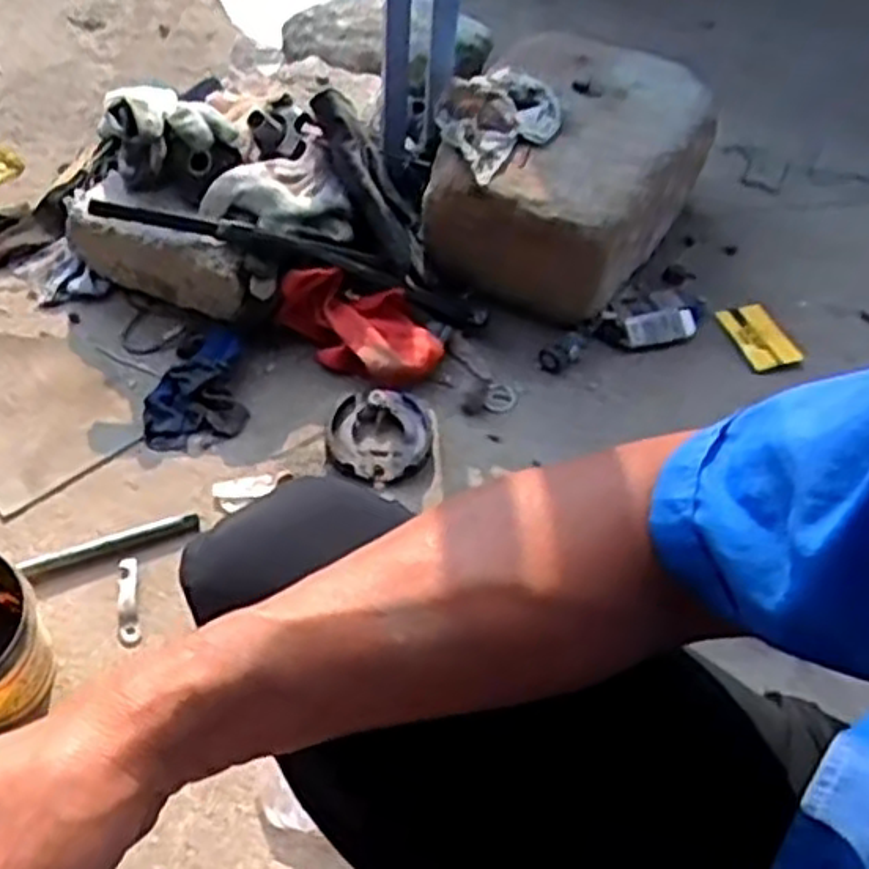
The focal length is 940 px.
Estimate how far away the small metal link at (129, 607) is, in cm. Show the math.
Edge pixels: (126, 557), (130, 647)
True span ≈ 7.7 cm
Apparent span = sqrt((130 - 126)^2 + (647 - 557)^2) = 90 px
Distance from the camera = focal length * true span / apparent span = 940 * 7.7 / 90 = 80.4 cm
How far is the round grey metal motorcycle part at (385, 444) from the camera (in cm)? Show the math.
Edge pixels: (324, 438), (434, 438)
True span ≈ 10.3 cm
Apparent span = 434 - 324 = 110 px
Distance from the camera = focal length * true span / apparent span = 940 * 10.3 / 110 = 88.0 cm
